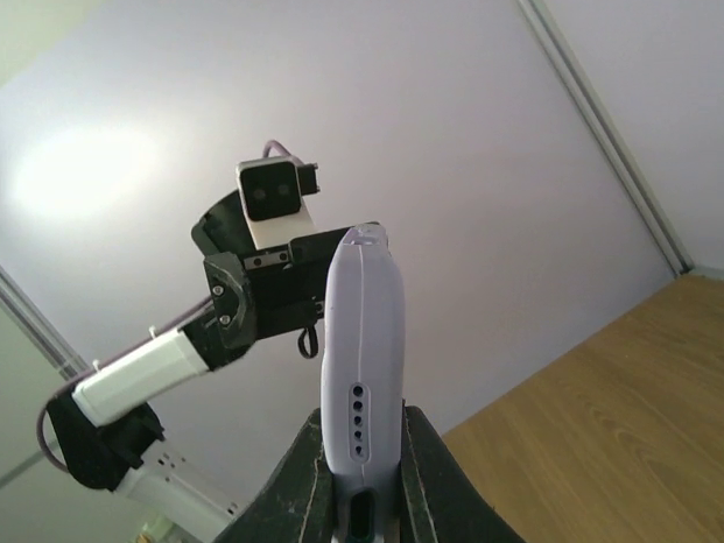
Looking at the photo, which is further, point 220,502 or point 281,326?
point 220,502

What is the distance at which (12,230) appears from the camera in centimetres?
80.6

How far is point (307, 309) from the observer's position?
35.3 centimetres

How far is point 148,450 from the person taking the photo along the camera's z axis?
1.759 feet

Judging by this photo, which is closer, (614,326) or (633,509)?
(633,509)

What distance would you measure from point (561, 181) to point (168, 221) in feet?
2.298

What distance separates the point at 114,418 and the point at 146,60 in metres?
0.586

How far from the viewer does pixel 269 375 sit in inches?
33.56

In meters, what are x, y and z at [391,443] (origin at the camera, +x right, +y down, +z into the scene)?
(0.004, 0.026, 0.070)

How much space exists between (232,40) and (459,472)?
2.756ft

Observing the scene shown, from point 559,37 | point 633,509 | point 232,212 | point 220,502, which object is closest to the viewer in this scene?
point 232,212

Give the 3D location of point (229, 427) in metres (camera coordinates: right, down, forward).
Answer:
(-0.254, 0.297, 0.867)

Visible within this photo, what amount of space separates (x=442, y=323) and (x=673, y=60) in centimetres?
51.6

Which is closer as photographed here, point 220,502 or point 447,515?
point 447,515

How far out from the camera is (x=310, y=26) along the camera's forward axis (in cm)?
75.8

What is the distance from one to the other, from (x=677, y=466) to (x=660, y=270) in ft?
1.506

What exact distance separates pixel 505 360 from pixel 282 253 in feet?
2.067

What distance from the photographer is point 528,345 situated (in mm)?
850

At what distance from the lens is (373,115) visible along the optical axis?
784 millimetres

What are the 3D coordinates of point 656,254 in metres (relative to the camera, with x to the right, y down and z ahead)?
(0.543, -0.031, 0.830)

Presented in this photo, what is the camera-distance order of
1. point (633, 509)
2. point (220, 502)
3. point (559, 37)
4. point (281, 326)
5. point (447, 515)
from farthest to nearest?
point (559, 37) > point (220, 502) > point (633, 509) > point (281, 326) > point (447, 515)

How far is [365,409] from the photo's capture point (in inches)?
2.72

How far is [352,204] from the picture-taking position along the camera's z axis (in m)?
0.806
